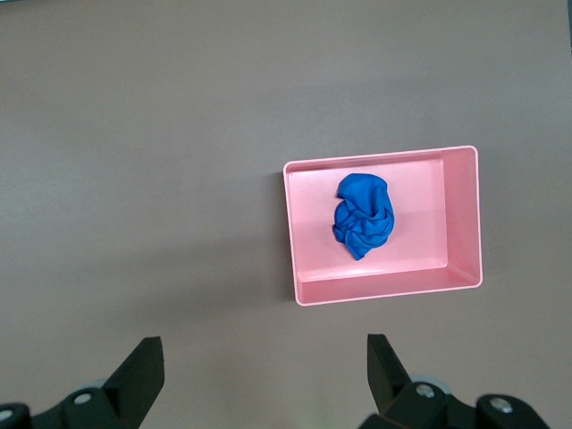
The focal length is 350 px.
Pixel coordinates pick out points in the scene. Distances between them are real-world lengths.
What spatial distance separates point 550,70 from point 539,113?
0.268ft

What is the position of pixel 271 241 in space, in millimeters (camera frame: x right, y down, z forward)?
(-32, 49, 663)

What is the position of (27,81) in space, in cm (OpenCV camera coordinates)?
(-47.2, -24.3, 62.1)

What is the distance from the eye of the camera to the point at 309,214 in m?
0.659

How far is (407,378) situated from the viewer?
117 mm

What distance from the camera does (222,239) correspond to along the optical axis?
66.0 cm

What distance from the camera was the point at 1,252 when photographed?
0.651m

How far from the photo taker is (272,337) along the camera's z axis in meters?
0.683

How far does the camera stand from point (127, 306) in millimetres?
668

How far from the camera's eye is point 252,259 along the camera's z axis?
666mm

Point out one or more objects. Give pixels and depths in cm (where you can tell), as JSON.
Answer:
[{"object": "wad", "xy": [362, 217], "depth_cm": 62.6}, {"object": "pink bin", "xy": [294, 232]}]

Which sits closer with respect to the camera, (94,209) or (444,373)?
(94,209)

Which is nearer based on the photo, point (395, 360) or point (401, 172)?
point (395, 360)

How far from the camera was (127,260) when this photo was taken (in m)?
0.659

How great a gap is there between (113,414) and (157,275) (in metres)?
0.608

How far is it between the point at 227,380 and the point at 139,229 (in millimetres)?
346

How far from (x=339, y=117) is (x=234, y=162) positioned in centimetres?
21.1

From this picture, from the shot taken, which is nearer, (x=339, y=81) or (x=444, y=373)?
(x=339, y=81)
